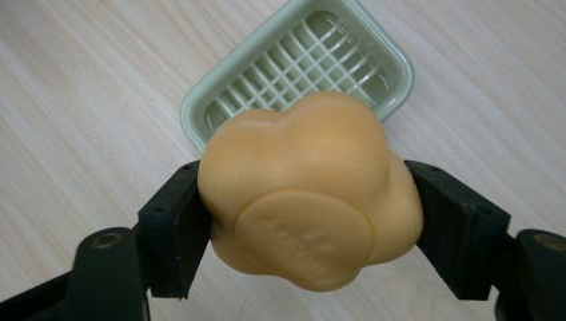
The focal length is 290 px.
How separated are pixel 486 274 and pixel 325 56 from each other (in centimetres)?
14.4

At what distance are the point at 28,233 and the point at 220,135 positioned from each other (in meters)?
0.23

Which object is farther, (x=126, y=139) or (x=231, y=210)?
(x=126, y=139)

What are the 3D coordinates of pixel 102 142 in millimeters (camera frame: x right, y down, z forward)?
(-130, -13, 207)

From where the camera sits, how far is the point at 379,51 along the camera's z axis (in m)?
0.16

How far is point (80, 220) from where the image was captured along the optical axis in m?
0.21

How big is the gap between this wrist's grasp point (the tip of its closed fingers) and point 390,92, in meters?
0.08

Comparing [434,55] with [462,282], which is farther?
[434,55]

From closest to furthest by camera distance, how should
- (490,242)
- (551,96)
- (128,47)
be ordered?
(490,242) < (551,96) < (128,47)

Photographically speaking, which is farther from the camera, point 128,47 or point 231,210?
point 128,47

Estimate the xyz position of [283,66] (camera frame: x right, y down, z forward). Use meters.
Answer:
(0.001, -0.058, 0.180)

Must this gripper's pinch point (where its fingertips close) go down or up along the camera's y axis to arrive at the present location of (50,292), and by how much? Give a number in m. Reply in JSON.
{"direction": "down", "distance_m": 0.020}

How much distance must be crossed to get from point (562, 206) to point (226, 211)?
21.3 centimetres

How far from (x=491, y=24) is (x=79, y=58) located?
281 millimetres

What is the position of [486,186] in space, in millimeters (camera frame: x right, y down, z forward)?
(128, 17, 181)

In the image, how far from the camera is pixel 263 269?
83 mm

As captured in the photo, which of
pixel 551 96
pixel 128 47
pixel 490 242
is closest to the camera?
pixel 490 242

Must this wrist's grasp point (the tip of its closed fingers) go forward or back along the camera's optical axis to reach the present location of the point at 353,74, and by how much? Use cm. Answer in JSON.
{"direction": "forward", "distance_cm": 6.4}

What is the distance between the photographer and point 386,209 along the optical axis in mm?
74

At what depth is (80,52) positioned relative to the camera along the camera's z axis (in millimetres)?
209

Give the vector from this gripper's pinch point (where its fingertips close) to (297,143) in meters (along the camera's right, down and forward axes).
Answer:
(-0.005, -0.010, -0.044)

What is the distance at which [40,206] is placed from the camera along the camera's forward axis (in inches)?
8.33

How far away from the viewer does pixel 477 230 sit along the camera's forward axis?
6.7 cm

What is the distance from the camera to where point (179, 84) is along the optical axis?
20.1 cm

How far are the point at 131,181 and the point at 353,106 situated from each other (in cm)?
18.4

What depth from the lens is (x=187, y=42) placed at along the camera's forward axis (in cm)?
20.0

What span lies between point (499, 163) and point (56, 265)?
0.31 meters
